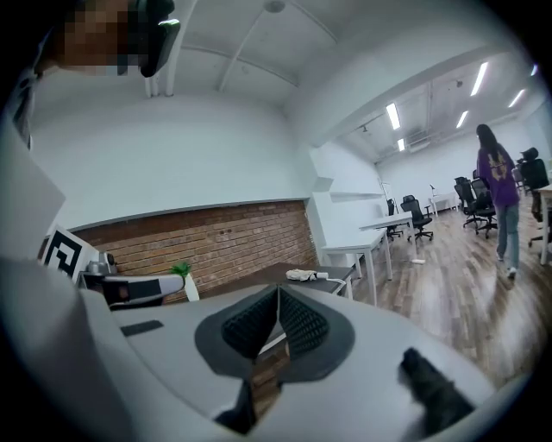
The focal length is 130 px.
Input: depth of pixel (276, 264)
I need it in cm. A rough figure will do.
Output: Roughly 134 cm
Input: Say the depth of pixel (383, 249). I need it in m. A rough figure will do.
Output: Roughly 2.79 m
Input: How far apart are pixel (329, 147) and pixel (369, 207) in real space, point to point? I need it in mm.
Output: Roughly 2370 mm
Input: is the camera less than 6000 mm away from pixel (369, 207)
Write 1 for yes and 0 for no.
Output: 1
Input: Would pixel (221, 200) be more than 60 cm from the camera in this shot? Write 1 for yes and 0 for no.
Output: 1
